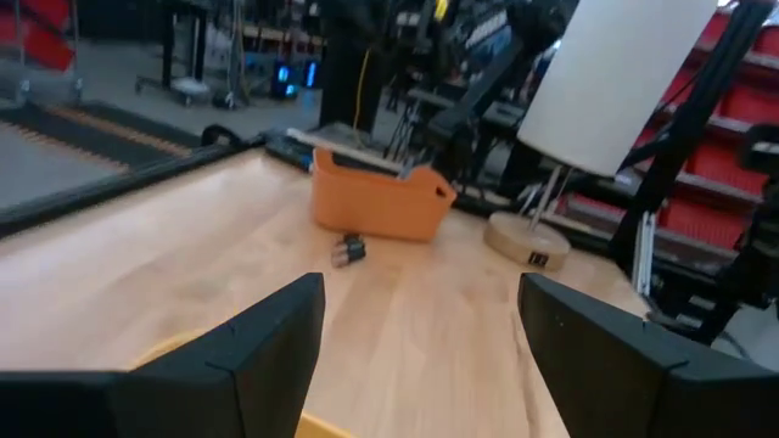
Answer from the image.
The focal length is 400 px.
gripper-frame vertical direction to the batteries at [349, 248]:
down
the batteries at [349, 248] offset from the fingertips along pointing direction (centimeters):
34.1
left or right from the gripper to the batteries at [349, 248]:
left
